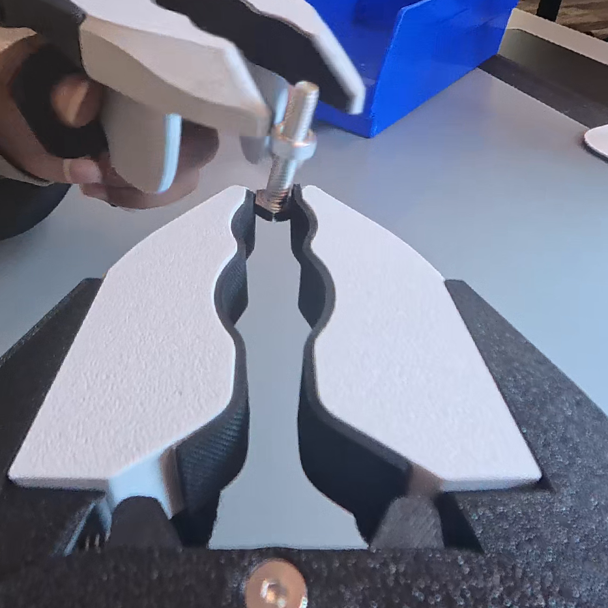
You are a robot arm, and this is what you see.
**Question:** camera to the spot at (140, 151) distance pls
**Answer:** 15.1 centimetres

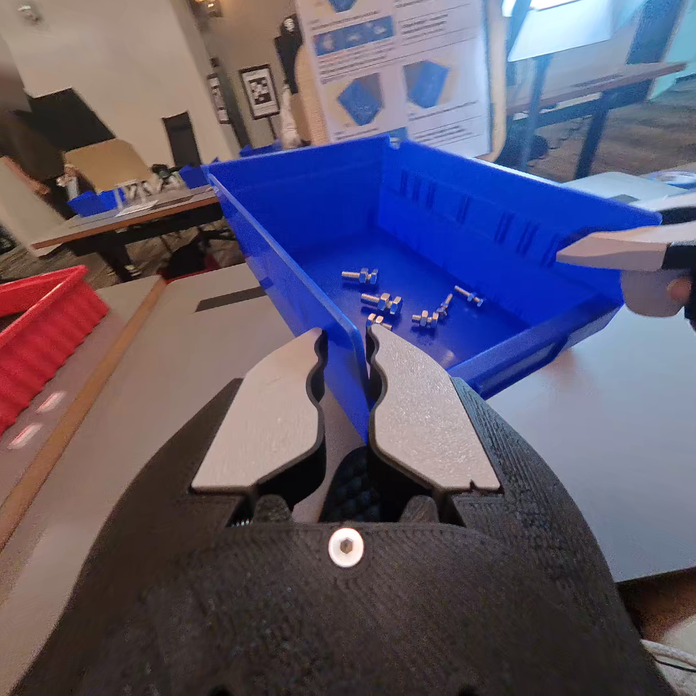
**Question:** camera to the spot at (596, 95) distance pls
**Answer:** 169.1 centimetres

